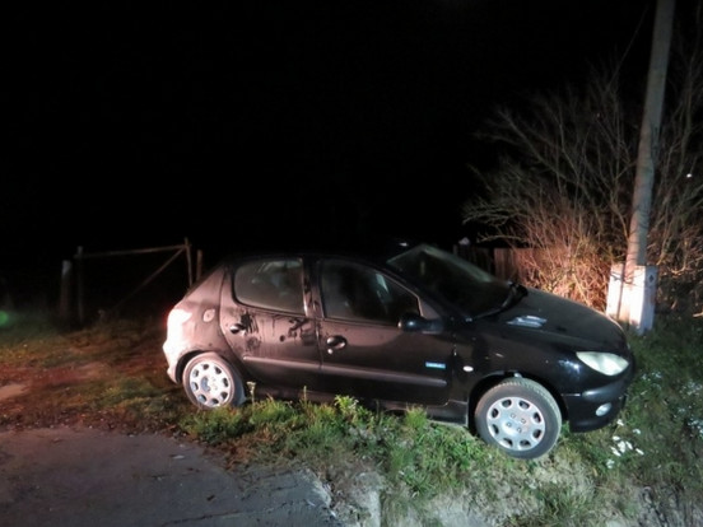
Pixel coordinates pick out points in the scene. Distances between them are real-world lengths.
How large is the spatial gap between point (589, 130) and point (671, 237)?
5.94 ft

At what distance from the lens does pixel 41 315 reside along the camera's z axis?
10341 millimetres

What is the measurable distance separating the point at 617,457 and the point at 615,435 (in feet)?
0.82

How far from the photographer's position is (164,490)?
4267 millimetres

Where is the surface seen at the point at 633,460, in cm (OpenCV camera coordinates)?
(222, 155, 509)

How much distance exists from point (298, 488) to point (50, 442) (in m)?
2.14

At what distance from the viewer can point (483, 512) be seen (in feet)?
14.6

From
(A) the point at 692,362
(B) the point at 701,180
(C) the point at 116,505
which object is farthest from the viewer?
(B) the point at 701,180

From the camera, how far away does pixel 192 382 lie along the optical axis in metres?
5.75

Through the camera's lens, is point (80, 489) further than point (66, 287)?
No

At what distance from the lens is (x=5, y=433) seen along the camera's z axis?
17.4 ft

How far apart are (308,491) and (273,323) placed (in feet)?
5.18

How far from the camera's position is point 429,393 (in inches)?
196

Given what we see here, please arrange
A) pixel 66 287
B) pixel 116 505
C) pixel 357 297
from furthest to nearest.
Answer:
pixel 66 287 → pixel 357 297 → pixel 116 505

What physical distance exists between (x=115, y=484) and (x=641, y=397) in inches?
175

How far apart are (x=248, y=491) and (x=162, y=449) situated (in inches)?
39.2

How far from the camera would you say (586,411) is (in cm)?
468

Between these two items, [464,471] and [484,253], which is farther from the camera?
[484,253]

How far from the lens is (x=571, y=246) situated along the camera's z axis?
8.87 metres

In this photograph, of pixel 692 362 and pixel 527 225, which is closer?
pixel 692 362

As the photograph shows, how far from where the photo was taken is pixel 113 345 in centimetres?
837

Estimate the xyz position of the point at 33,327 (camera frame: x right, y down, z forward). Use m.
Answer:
(-4.49, 0.91, 9.42)

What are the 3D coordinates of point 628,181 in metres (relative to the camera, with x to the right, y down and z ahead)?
(3.74, -1.11, 8.77)
